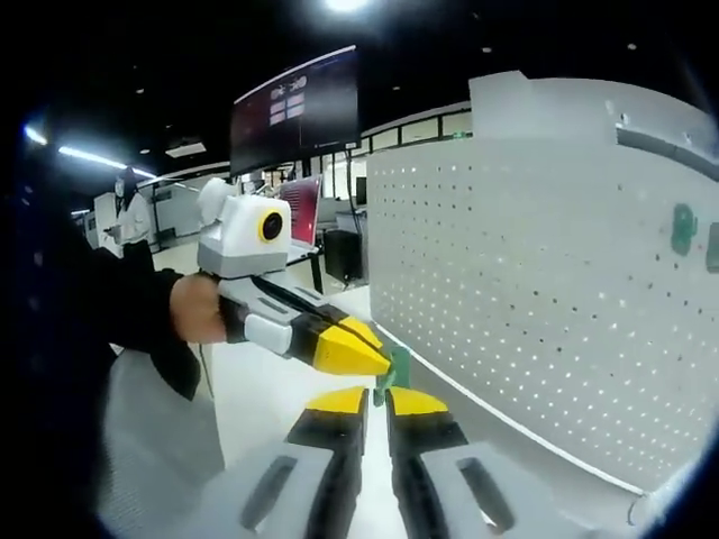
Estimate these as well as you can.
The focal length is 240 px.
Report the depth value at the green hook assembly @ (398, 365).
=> Approximately 14 centimetres.
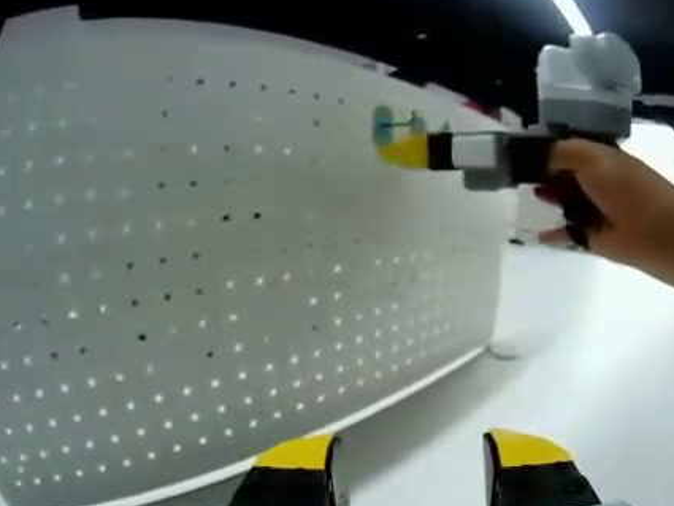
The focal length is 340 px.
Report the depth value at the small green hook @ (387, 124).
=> Approximately 32 centimetres.
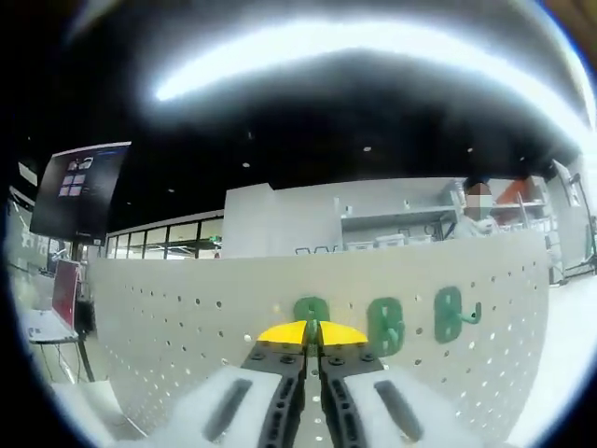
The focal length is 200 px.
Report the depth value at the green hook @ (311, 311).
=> Approximately 13 centimetres.
